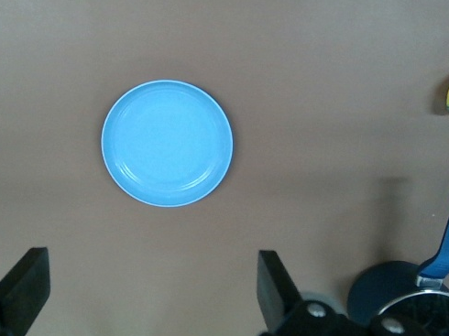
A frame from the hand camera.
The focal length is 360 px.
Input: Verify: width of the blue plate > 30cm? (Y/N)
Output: N.
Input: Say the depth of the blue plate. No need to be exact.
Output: Approximately 56cm.
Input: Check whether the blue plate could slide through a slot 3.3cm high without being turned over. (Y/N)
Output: Y.
